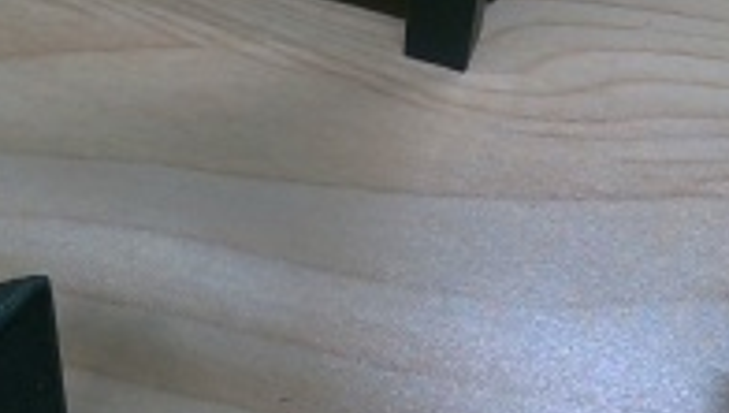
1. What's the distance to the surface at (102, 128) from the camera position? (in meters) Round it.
0.14
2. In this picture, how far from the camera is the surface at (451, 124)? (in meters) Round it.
0.14
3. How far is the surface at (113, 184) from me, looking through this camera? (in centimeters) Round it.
14
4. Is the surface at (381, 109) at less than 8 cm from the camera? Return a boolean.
False
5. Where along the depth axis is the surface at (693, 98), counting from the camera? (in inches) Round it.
5
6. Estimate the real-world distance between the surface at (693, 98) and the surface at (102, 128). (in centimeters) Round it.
10
